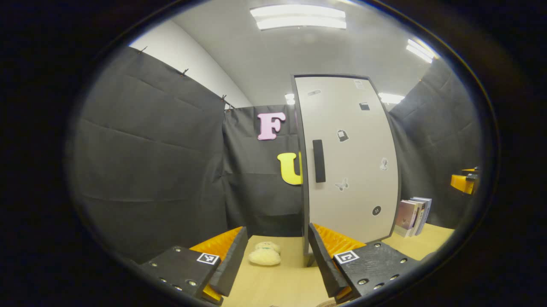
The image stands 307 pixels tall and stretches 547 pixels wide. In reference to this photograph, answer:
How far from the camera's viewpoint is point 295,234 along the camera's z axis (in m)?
0.98

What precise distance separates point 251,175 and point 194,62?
1.92m

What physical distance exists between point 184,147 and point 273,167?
777 millimetres

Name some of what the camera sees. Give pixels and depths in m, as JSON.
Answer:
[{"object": "small cream plush toy", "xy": [265, 254], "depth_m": 0.464}, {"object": "dark handle", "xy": [319, 161], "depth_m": 0.414}]

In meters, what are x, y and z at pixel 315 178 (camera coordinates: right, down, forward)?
(0.139, 0.088, 0.438)

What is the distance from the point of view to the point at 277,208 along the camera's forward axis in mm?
1081

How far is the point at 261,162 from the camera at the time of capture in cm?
124.5

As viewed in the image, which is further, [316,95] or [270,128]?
[270,128]

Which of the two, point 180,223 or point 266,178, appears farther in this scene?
point 266,178

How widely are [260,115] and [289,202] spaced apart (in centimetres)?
105.3

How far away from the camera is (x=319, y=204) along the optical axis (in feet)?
1.38

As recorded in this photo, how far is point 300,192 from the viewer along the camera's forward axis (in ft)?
3.65

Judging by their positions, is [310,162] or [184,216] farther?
[184,216]

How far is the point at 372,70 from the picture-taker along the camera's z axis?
1.65 metres

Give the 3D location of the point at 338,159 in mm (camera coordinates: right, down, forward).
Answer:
(220, 17, 430)

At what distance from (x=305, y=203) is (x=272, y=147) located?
910mm

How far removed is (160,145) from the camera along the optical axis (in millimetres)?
642

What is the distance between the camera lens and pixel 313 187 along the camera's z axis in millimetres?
433
